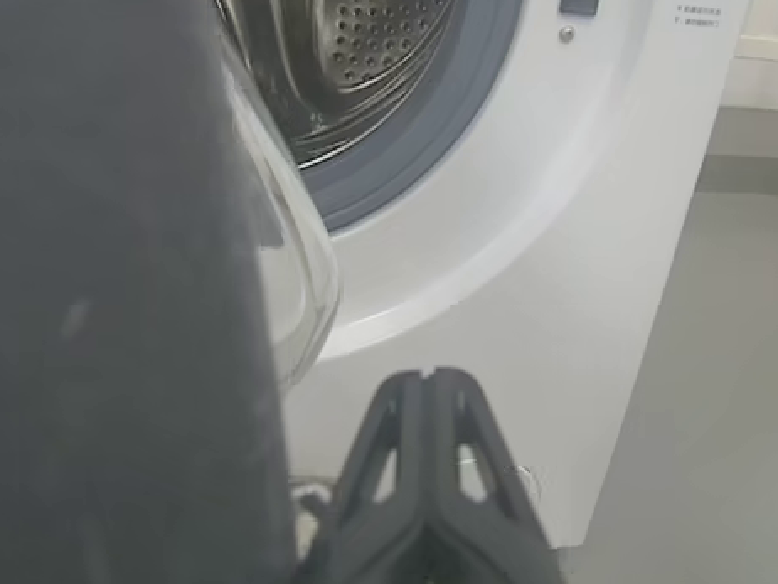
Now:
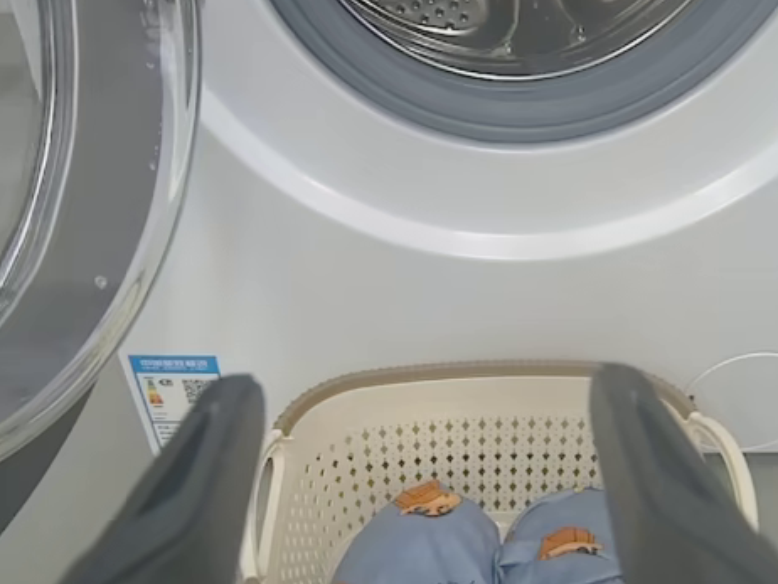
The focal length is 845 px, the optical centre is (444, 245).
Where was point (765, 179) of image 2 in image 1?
[465, 292]
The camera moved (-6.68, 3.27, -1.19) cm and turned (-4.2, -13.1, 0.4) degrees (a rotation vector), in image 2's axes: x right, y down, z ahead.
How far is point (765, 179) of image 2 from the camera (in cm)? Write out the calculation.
In image 1: (465, 292)
Lens distortion: small
Without the rotation = (465, 292) rotated by (4.2, 13.1, -0.4) degrees = (663, 229)
Disparity in x = 663 − 765 = -102 px
Pixels from centre = 663 − 444 = 219 px
Depth = (focal length × move right − pixels from centre × move ahead) ÷ disparity = (845 × (-6.68) − 219 × (-1.19)) ÷ (-102) = (-5644.6 − (-260.61)) ÷ (-102) = -5383.99 ÷ (-102) = 52.8 cm
